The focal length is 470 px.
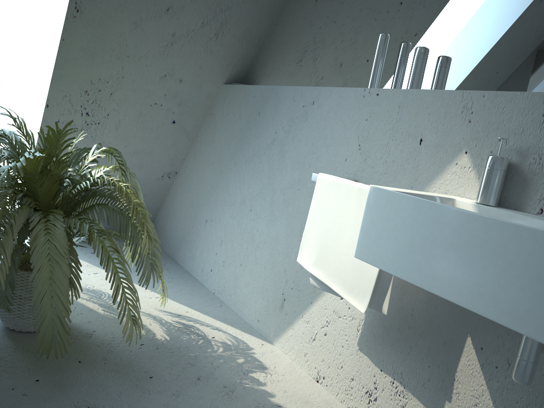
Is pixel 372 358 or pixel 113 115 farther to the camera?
pixel 113 115

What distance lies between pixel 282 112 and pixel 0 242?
1.36 m

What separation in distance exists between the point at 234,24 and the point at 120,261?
1511 mm

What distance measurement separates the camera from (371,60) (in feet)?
6.64

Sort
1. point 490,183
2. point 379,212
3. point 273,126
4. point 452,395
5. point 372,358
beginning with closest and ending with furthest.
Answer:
point 379,212 → point 490,183 → point 452,395 → point 372,358 → point 273,126

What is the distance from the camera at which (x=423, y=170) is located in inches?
63.4

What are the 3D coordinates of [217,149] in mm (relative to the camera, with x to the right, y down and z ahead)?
(-338, -335, 2900)

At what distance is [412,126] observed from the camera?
1.66 metres

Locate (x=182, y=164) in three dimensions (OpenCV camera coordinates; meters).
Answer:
(-0.63, -0.28, 3.32)

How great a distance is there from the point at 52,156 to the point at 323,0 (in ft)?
4.81

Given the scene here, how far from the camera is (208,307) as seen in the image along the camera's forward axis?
2.56m

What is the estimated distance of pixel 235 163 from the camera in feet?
8.84

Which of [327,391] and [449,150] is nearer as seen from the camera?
[449,150]

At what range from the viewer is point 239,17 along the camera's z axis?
2584 millimetres

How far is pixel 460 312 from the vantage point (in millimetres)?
1454

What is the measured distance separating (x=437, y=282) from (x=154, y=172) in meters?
2.55

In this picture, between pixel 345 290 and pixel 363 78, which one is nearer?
pixel 345 290

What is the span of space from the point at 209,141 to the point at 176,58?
22.0 inches

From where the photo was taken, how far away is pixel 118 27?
2.41 m

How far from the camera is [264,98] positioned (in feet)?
8.16

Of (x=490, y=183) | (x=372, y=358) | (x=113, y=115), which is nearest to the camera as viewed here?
(x=490, y=183)

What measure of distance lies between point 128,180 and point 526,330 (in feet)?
6.08

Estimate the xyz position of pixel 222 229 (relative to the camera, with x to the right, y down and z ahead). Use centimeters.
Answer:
(-29, 15, 277)
